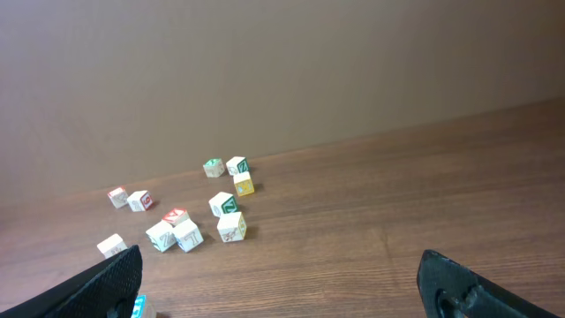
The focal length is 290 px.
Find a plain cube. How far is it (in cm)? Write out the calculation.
Position in the image: (232, 226)
Edges: (218, 230), (245, 224)
Apparent span = √((245 - 218)² + (230 - 224)²) = 28 px
Real span ≈ 3.7 cm
Depth = focal length · real span / apparent span = 290 · 3.7 / 28 = 38.3 cm
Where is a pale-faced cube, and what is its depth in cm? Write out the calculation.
Position in the image: (222, 202)
Edges: (211, 207), (234, 199)
Apparent span = √((234 - 211)² + (207 - 199)²) = 24 px
Real span ≈ 3.8 cm
Depth = focal length · real span / apparent span = 290 · 3.8 / 24 = 45.9 cm
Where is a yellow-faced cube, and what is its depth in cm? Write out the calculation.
Position in the image: (242, 177)
Edges: (239, 173), (246, 194)
Apparent span = √((246 - 239)² + (194 - 173)²) = 22 px
Real span ≈ 4.1 cm
Depth = focal length · real span / apparent span = 290 · 4.1 / 22 = 54.0 cm
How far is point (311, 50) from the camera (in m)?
0.544
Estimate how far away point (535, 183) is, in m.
0.358
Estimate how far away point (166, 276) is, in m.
0.367
